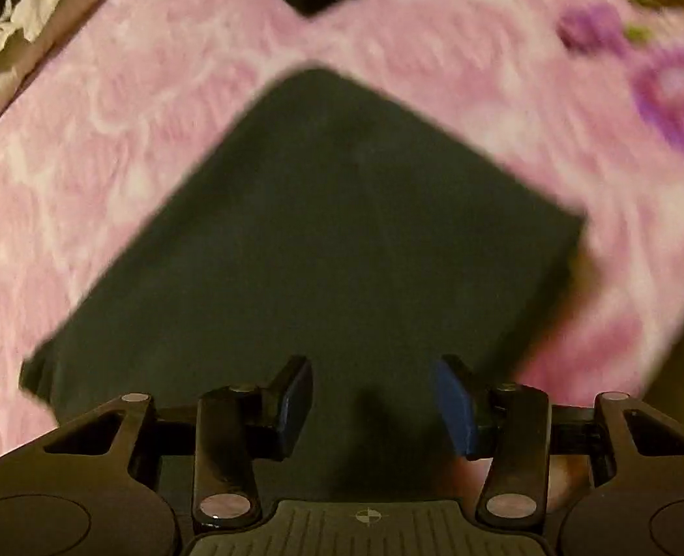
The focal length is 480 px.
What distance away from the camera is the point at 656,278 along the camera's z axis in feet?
0.724

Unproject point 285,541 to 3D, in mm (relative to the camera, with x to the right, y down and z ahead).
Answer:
(-7, 32, 54)

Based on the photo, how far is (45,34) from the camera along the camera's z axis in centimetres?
52.3

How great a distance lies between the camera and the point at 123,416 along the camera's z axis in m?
0.082

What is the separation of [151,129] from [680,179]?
0.406m

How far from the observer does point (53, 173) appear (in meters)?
0.445

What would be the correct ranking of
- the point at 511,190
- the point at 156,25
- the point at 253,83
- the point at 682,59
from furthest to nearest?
the point at 156,25 → the point at 253,83 → the point at 682,59 → the point at 511,190

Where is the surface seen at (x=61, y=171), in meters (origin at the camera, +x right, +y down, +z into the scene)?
(-0.288, -0.105, 0.441)

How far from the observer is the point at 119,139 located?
41.7 cm

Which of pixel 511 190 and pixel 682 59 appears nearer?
pixel 511 190

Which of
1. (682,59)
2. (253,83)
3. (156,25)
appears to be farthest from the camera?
(156,25)

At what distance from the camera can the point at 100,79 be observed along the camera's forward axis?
0.474 meters

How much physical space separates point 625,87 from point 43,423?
0.496 meters

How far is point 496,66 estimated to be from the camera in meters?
0.296

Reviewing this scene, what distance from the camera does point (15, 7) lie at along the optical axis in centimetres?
50.9

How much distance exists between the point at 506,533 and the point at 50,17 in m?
0.725

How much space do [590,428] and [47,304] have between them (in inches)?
17.00

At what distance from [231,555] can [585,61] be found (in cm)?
32.9

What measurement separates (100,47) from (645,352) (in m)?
0.620

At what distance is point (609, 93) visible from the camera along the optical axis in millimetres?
260

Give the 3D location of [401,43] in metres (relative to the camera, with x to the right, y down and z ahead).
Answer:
(0.042, -0.170, 0.331)

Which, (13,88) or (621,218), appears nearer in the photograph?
(621,218)

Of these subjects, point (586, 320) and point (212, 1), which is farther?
point (212, 1)
